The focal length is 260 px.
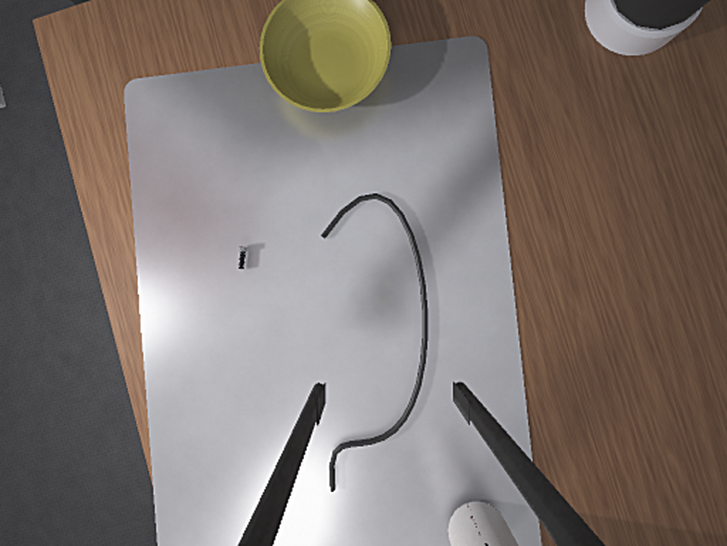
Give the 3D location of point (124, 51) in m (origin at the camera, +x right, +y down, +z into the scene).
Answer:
(-0.243, -0.225, 0.268)

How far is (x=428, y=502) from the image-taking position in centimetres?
24.7

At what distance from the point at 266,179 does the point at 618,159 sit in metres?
0.34

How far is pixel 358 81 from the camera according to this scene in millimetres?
252

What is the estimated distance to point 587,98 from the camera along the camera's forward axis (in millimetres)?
250

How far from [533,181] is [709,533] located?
0.35 metres

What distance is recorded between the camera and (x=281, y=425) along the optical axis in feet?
0.83

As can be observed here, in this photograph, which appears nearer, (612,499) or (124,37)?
(612,499)

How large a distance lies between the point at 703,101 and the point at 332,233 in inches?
14.45

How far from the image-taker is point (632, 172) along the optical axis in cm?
24.7

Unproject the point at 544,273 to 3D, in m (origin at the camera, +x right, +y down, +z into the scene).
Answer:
(0.170, 0.001, 0.248)

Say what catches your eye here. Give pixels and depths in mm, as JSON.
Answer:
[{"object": "bolt", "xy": [242, 256], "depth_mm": 251}, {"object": "bowl", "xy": [324, 51], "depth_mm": 255}]

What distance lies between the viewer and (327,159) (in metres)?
0.26

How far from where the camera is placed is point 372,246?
0.25 metres

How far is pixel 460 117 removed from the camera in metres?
0.25

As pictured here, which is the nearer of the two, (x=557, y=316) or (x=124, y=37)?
(x=557, y=316)

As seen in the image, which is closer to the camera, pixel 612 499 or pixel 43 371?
pixel 612 499

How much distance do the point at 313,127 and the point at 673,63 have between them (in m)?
0.34
